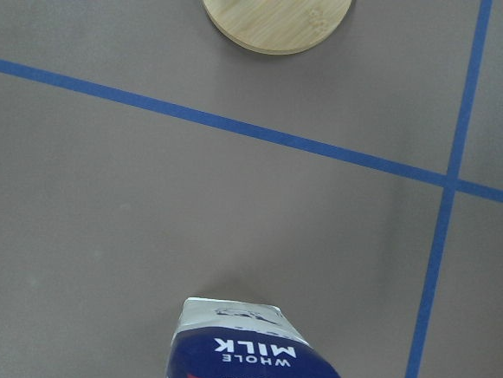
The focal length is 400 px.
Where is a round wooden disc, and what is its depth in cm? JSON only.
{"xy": [277, 22], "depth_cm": 32.5}
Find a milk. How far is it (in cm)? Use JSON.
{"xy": [252, 365], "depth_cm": 17.1}
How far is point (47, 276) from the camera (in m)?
0.309
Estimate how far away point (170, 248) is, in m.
0.316
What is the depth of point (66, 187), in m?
0.314
